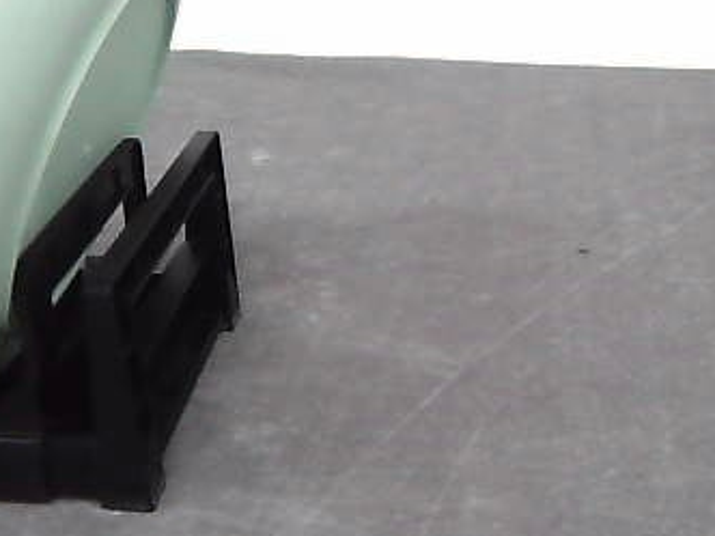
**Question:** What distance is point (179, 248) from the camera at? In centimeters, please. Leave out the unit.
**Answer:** 36.1

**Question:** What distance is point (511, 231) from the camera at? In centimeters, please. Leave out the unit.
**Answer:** 47.1

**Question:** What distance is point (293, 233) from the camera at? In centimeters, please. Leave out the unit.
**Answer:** 47.2

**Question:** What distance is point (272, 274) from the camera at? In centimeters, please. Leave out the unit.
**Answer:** 43.7

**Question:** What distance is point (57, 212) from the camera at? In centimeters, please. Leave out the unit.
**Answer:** 29.5

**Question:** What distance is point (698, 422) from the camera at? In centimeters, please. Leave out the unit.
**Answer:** 33.4

